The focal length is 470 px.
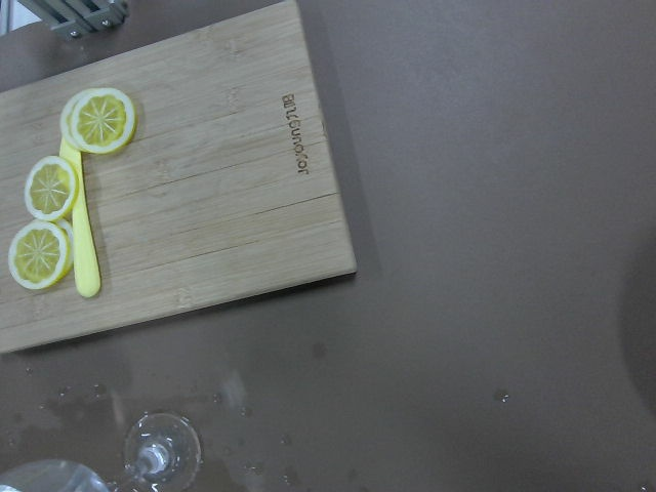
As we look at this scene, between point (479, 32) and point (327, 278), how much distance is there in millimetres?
239

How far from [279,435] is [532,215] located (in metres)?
0.266

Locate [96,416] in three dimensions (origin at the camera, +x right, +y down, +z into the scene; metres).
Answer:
(-0.202, 0.150, 0.411)

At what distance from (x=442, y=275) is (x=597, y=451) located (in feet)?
0.550

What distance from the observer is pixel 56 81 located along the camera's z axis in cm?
43.6

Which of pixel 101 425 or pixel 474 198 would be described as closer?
pixel 474 198

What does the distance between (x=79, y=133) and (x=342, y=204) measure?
23.7 centimetres

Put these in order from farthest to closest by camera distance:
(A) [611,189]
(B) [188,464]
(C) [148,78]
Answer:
(C) [148,78] > (B) [188,464] > (A) [611,189]

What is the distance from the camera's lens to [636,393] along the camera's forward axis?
0.344 metres

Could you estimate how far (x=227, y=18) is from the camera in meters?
0.430

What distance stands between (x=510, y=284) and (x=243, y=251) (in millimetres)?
213

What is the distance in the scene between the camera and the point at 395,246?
385 millimetres

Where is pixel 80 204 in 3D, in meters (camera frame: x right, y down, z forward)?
(-0.214, -0.035, 0.408)

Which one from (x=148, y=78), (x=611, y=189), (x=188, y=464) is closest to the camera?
(x=611, y=189)

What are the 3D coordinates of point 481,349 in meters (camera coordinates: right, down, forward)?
(0.117, 0.081, 0.365)

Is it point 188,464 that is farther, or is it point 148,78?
point 148,78

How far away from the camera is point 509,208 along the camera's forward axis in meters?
0.373

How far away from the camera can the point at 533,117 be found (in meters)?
0.377

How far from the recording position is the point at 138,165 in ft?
1.350

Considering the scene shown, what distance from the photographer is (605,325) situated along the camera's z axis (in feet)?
1.156

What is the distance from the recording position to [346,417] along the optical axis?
0.376 m

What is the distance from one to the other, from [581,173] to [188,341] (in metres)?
0.347

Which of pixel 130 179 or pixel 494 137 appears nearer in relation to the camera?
pixel 494 137
